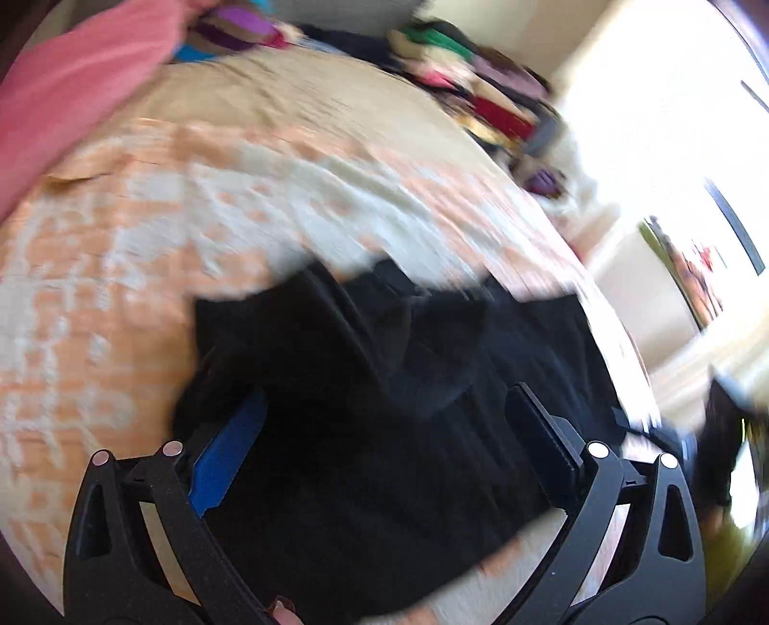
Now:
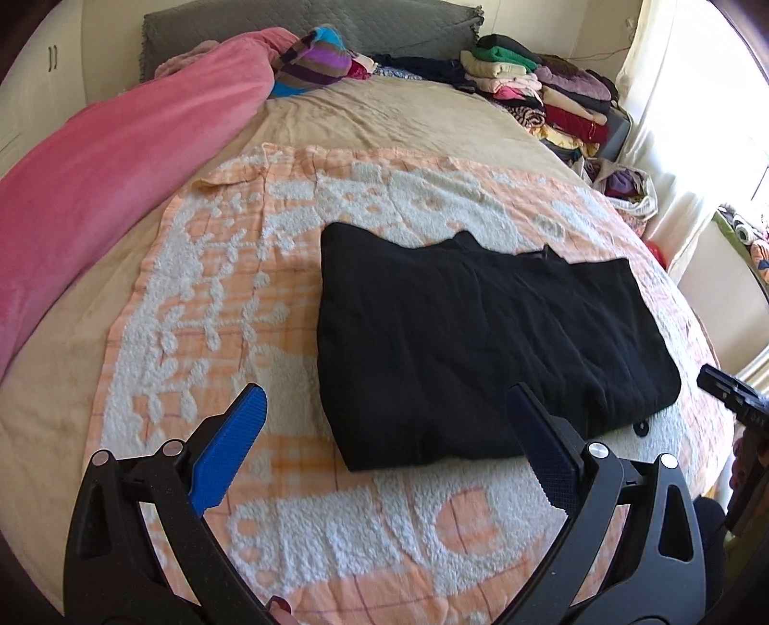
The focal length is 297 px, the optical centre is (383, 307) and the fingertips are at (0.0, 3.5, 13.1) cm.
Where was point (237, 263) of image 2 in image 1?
[73, 316]
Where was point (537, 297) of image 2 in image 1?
[482, 358]
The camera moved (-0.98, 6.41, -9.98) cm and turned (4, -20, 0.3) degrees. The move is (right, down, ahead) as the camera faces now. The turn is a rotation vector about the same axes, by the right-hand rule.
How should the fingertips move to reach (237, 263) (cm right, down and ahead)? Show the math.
Match in image 1: (73, 316)
Lens distortion: too large to triangulate
Estimated depth ≈ 28.2 cm
Right of the camera ≈ -15.3 cm
Down from the camera ≈ -4.5 cm
Offset = (right, down, depth) - fingertips = (-15.3, -4.5, 28.2) - (0.0, 3.5, 13.1) = (-15.3, -8.0, 15.1) cm
Between the fingers? no
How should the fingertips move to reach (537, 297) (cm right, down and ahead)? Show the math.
Match in image 1: (482, 358)
Lens distortion: large, but it has little effect on this depth
Corrected for the turn = (482, 358) rotated by (-4, 20, -0.3) degrees = (622, 392)
Shift in y = 392 - 297 = 95 px
Pixels from centre = 392 - 307 = 85 px
Depth = (focal length * move down - pixels from centre * move ahead) / shift = (297 * 6.41 - 85 * (-9.98)) / 95 = (1903.77 - (-848.3)) / 95 = 2752.07 / 95 = 29.0 cm
Right of the camera ≈ 16.6 cm
Down from the camera ≈ -1.0 cm
Offset = (right, down, depth) - fingertips = (16.6, -1.0, 29.0) - (0.0, 3.5, 13.1) = (16.6, -4.5, 15.9) cm
Between the fingers? no
